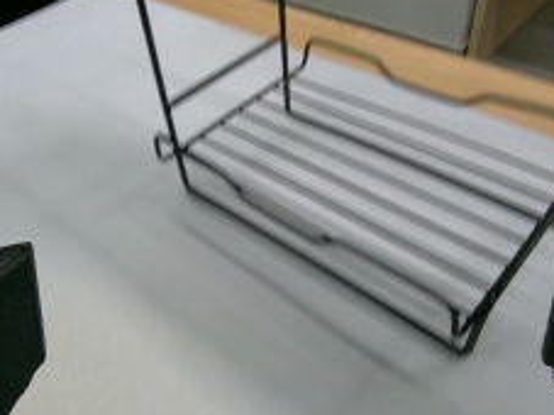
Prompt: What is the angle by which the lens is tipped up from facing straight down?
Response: 46 degrees

